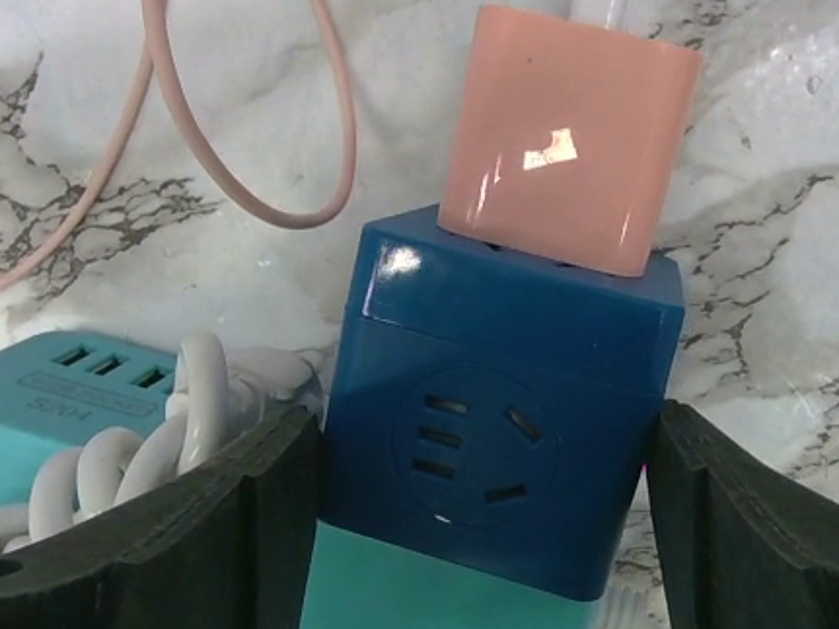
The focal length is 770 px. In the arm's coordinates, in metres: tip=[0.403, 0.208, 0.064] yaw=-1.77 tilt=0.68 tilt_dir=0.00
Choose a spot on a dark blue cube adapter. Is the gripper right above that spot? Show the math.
Dark blue cube adapter: at (499, 386)
Where the gripper would land: (487, 424)
Gap right in the image ≈ 0.006 m
Gap up in the image ≈ 0.012 m
Image right, in the arm's axes = (cos(yaw), sin(yaw)) = (cos(-1.77), sin(-1.77)) = (-0.198, -0.980)
Image up, in the arm's axes = (-sin(yaw), cos(yaw)) = (0.980, -0.198)
Move = gap right × image right + gap up × image up = 0.006 × (-0.198, -0.980) + 0.012 × (0.980, -0.198) = (0.011, -0.008) m
Goal = tip + move = (0.403, 0.208) + (0.011, -0.008) = (0.414, 0.200) m
Distance to move = √(0.011² + (-0.008)²) = 0.014 m
Lined up (within 0.02 m)? 0.014 < 0.02, so yes
